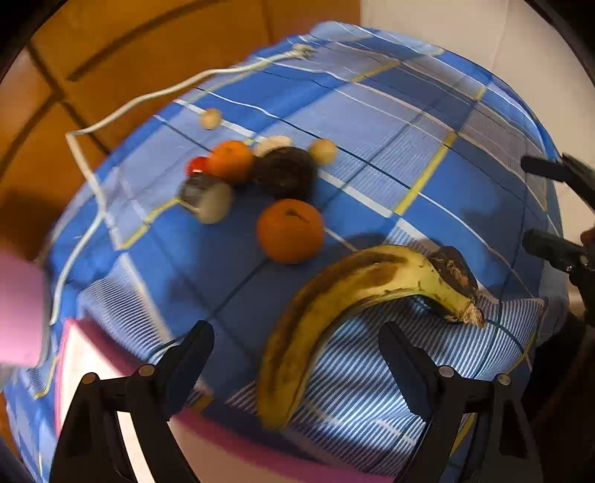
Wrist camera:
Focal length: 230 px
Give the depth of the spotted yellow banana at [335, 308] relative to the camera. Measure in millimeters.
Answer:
107 millimeters
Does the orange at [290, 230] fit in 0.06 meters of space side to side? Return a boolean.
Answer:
True
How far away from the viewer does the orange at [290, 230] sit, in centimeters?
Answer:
12.5 centimeters
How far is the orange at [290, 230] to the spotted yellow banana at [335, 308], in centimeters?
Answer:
4.8 centimeters
